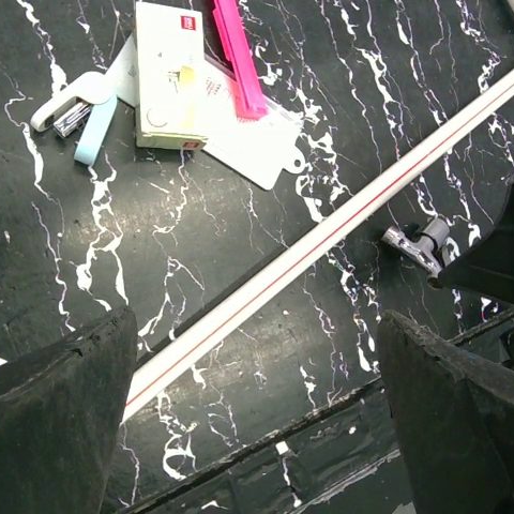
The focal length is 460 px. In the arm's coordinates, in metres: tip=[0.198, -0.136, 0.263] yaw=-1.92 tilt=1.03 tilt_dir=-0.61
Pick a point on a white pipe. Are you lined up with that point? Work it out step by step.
White pipe: at (168, 364)
Going straight down, the gripper lands at: (137, 310)
Gap right in the image: about 0.022 m
Gap up in the image: about -0.042 m
Image right, in the arm's axes = (cos(yaw), sin(yaw)) = (cos(-1.92), sin(-1.92)) = (-0.342, -0.940)
Image up, in the arm's axes = (-sin(yaw), cos(yaw)) = (0.940, -0.342)
Move = gap right * image right + gap up * image up = 0.022 * (-0.342, -0.940) + (-0.042) * (0.940, -0.342) = (-0.047, -0.006) m
Goal = tip + move = (0.198, -0.136) + (-0.047, -0.006) = (0.151, -0.142) m
Length of the move = sqrt((-0.047)^2 + (-0.006)^2) = 0.047 m
Lined up (within 0.02 m)? 0.047 >= 0.02, so no
